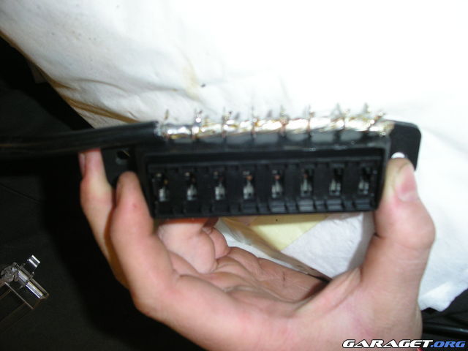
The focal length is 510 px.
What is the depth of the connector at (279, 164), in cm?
22.8
